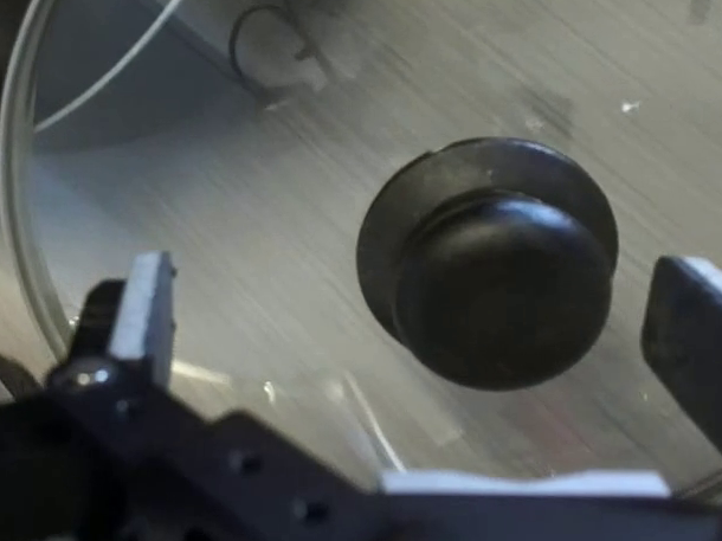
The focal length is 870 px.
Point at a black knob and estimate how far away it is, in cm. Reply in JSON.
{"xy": [485, 240], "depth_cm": 17.9}
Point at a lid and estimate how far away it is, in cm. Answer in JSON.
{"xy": [470, 45], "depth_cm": 29.9}
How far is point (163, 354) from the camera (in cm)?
13.1
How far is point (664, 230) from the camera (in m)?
0.275
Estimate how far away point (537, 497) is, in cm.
9.6
